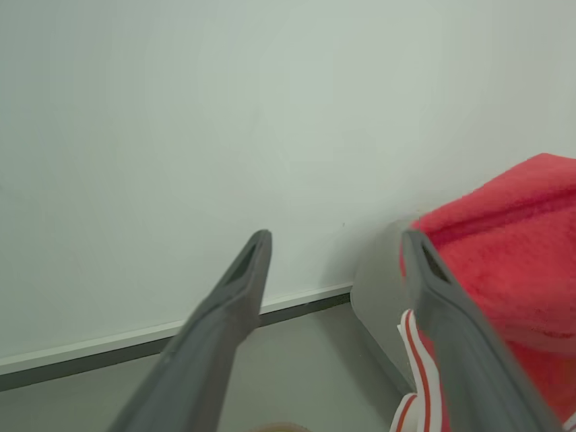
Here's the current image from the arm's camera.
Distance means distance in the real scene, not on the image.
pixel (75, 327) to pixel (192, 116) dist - 0.402 metres
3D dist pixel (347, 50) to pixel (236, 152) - 0.258 metres
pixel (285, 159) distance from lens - 0.623 metres
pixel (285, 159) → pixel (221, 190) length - 0.130 metres
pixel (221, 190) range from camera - 0.593 metres
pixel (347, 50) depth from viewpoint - 0.562 metres
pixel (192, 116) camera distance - 0.520 metres
